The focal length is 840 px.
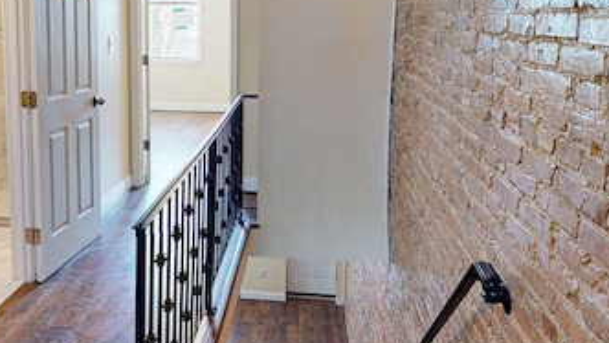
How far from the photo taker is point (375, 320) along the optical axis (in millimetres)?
5205

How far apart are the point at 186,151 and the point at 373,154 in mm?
4363

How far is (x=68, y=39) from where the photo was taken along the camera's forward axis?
4.87 metres

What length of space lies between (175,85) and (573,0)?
35.7 feet

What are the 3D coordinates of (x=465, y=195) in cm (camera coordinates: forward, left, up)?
(269, -49, -8)

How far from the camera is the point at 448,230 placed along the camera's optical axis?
2.95m

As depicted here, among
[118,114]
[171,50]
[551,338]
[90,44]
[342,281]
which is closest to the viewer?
[551,338]

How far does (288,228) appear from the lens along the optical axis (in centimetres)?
499

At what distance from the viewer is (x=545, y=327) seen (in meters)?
1.80

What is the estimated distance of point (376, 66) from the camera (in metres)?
4.82

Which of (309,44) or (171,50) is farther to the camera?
(171,50)

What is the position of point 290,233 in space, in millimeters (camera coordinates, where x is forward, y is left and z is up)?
(5000, 84, -371)

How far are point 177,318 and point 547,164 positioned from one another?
5.59ft

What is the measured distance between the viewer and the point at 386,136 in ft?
16.0

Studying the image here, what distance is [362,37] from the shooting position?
4788mm

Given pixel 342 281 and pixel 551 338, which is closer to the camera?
pixel 551 338

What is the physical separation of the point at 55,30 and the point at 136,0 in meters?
1.96

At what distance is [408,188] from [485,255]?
170 centimetres

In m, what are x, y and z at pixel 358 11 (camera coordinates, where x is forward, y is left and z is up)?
(4.76, -0.29, 0.88)

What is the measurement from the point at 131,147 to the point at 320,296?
2.36m

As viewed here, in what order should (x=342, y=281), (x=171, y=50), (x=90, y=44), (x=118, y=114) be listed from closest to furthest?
(x=90, y=44), (x=118, y=114), (x=342, y=281), (x=171, y=50)

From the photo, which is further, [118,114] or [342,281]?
[342,281]

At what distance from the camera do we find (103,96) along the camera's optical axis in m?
5.91
